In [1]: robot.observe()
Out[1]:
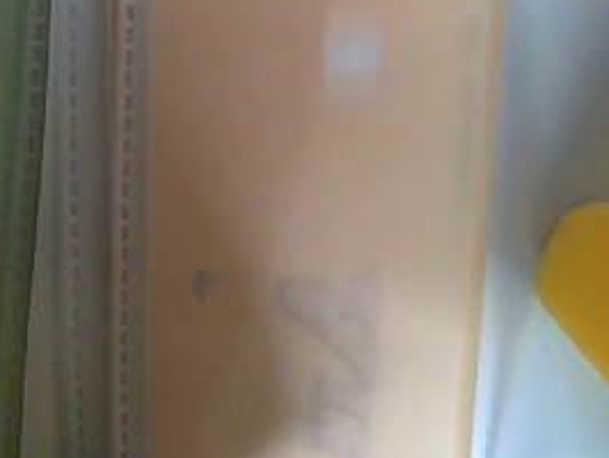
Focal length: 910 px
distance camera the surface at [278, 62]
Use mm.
about 101 mm
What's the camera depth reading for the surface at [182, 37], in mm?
about 93 mm
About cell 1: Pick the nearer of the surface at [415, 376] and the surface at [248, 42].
the surface at [248, 42]
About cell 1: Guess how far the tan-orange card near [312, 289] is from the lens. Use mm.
about 110 mm
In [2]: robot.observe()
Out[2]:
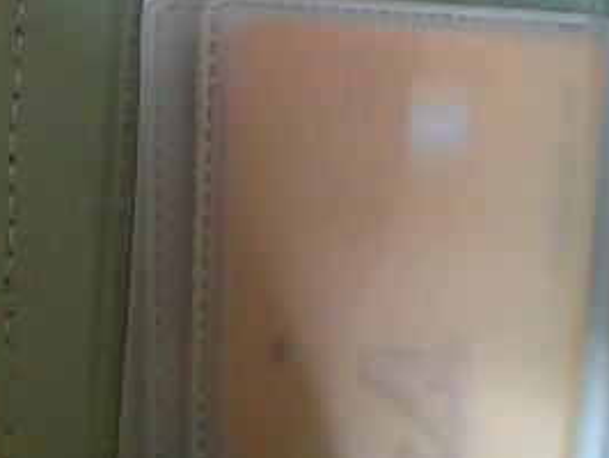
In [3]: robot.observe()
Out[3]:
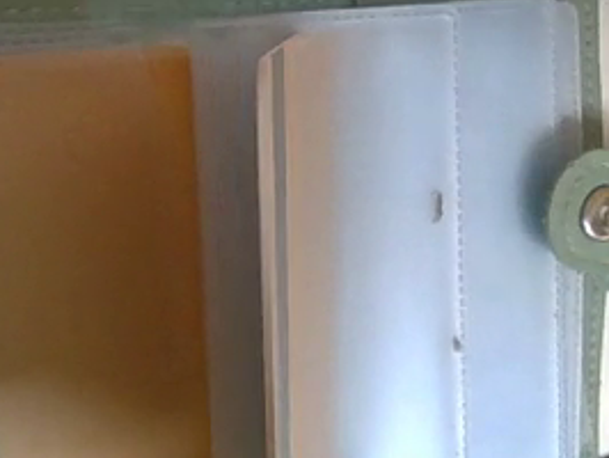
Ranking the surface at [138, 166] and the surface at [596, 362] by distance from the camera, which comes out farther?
the surface at [596, 362]
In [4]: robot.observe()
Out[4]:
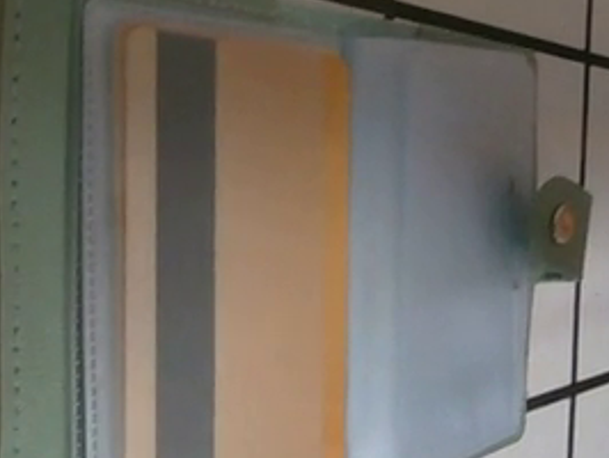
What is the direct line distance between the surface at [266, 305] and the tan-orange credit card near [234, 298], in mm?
about 8 mm
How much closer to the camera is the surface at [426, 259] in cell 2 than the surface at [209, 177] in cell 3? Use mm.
22 mm
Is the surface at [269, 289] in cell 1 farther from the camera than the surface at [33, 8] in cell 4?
no
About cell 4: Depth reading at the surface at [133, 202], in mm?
about 140 mm
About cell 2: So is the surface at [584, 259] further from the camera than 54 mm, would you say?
yes
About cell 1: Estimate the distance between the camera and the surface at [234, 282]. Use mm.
about 102 mm
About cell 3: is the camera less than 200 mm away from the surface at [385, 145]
yes
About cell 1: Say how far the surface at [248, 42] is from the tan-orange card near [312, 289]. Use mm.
about 31 mm
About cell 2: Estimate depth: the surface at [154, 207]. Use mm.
about 89 mm
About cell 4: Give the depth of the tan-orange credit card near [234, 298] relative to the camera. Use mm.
about 157 mm
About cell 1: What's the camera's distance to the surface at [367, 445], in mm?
about 121 mm
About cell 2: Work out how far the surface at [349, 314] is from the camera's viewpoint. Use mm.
about 102 mm
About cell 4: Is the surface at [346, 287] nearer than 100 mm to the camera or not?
no
